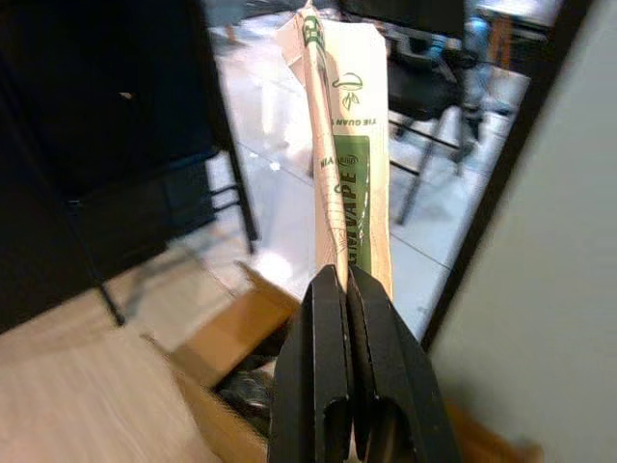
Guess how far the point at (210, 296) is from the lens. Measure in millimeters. About 1012 mm.
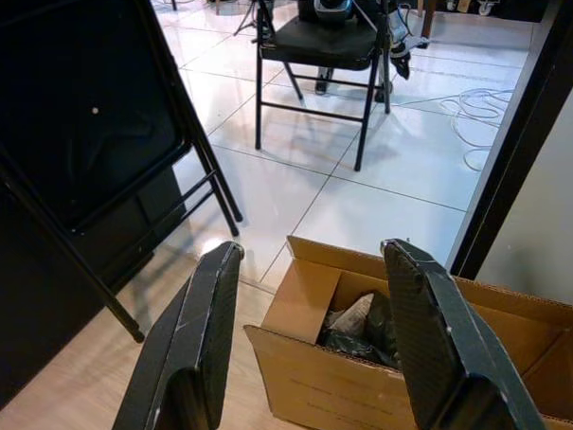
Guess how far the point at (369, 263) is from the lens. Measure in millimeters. About 585 mm.
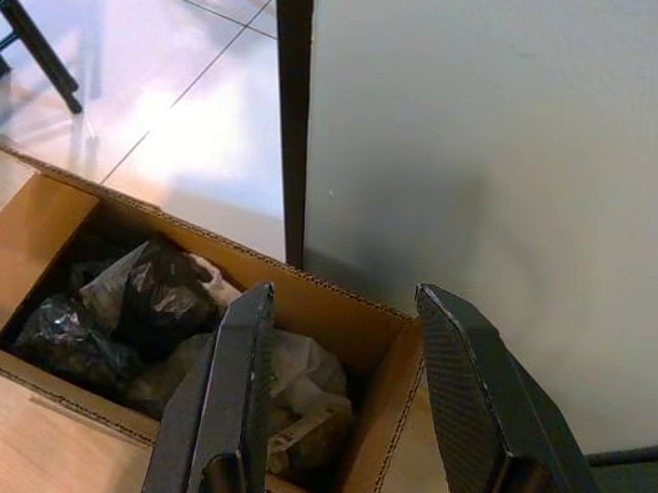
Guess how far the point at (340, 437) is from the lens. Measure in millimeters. About 617 mm.
